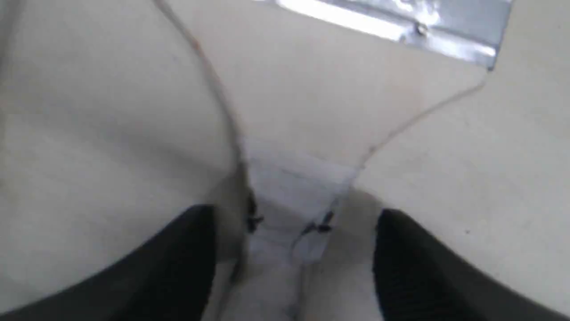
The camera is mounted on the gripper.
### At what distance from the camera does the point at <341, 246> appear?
12.4cm

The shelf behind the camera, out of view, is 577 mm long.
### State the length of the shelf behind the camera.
The shelf behind the camera is 577 mm long.

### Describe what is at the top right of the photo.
It's a shiny, silvery object with a straight lower edge, only partly in view.

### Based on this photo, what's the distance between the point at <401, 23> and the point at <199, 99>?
6.2cm

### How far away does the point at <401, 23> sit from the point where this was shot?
11.6cm

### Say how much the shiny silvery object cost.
Can't tell from the photo.

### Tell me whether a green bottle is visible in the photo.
No, there isn't a green bottle in view.

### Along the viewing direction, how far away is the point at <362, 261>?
12.6cm

